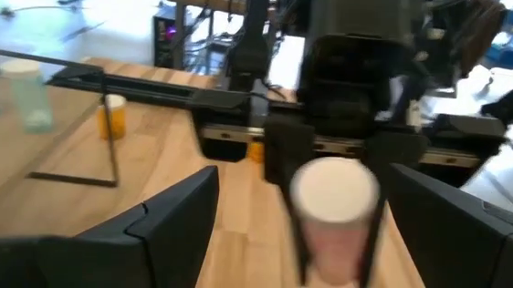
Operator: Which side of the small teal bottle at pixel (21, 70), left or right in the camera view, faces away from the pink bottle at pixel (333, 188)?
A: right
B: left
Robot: B: left
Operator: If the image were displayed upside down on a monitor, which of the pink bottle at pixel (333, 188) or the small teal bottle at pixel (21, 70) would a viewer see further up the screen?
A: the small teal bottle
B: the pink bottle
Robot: B: the pink bottle
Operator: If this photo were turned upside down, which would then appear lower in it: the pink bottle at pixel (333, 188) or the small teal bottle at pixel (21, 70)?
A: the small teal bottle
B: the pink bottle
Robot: A: the small teal bottle
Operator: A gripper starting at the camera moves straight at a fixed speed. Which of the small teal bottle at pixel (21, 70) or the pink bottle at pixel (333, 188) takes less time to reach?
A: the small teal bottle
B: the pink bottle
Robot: B: the pink bottle
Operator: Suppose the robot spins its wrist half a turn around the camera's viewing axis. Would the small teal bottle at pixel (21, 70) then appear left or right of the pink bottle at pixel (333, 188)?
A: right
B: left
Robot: A: right
